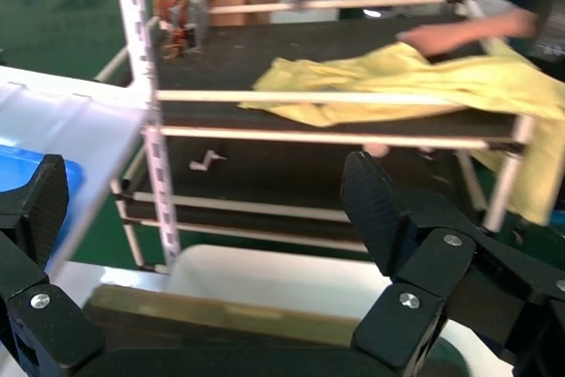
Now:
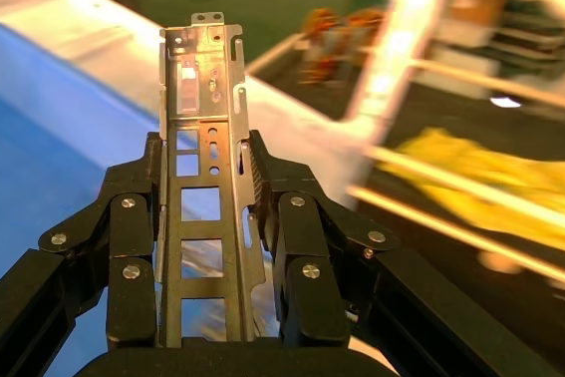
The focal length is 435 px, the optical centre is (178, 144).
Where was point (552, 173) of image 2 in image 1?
[368, 63]
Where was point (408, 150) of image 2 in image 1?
[259, 84]
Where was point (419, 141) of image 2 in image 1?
[267, 74]
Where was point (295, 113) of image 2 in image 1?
[98, 91]
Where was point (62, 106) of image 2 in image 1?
out of view
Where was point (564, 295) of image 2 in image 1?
[427, 156]
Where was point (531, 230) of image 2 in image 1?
[359, 114]
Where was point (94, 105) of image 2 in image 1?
out of view
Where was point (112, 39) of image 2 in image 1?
out of view
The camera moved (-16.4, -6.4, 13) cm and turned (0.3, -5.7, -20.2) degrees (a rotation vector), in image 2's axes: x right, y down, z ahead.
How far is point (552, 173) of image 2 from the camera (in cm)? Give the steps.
Same point in image 1: (368, 63)
Lens distortion: small
Without the rotation = (368, 63) rotated by (-0.3, 5.7, 20.2) degrees = (438, 143)
Shift in x = 438 - 552 = -114 px
Pixels from centre = 438 - 178 = 260 px
Depth = (focal length * move right - pixels from centre * move ahead) / shift = (435 * (-16.4) - 260 * 13) / (-114) = (-7134 - 3380) / (-114) = -10514 / (-114) = 92.2 cm
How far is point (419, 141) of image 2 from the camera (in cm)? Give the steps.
Same point in image 1: (267, 74)
Lens distortion: small
Without the rotation = (267, 74) rotated by (-0.3, 5.7, 20.2) degrees = (331, 118)
Shift in x = 331 - 419 = -88 px
Pixels from centre = 331 - 178 = 153 px
Depth = (focal length * move right - pixels from centre * move ahead) / shift = (435 * (-16.4) - 153 * 13) / (-88) = (-7134 - 1989) / (-88) = -9123 / (-88) = 103.7 cm
